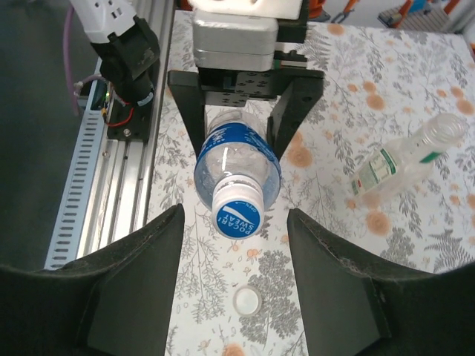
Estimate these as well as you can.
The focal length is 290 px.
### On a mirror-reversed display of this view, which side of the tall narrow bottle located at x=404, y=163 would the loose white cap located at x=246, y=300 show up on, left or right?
right

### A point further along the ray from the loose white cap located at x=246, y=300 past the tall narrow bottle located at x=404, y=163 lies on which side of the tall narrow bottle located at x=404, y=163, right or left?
right

